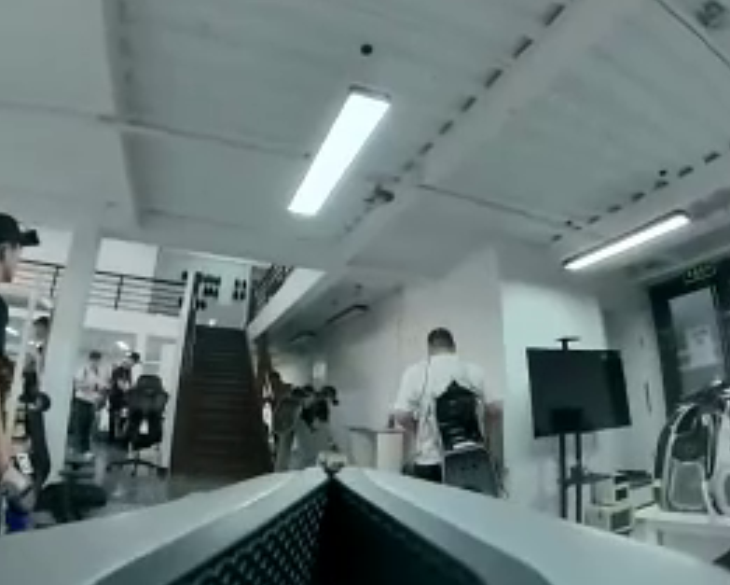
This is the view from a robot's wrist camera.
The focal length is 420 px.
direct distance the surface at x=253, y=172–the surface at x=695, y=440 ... 303 cm
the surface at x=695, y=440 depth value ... 130 cm
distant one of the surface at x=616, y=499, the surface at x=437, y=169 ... The surface at x=616, y=499
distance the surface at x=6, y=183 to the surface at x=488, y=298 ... 456 cm
